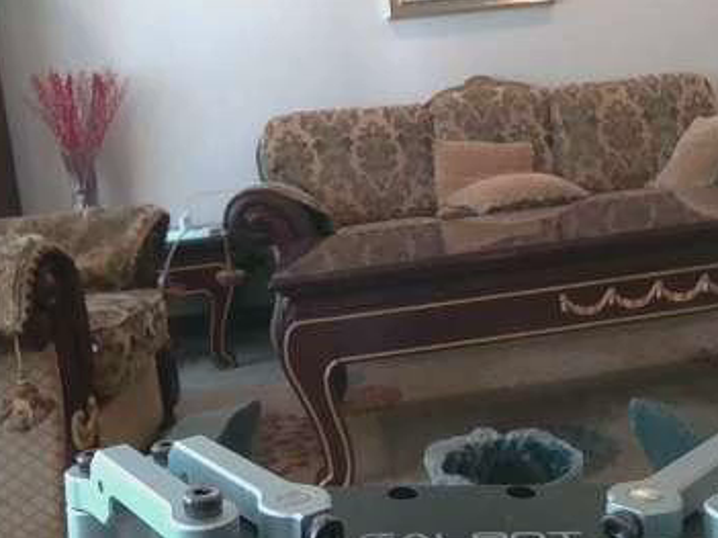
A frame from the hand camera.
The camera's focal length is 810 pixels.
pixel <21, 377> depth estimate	1.4 m.
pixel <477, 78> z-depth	3.7 m.
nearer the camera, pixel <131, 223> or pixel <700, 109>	Pixel <131, 223>.
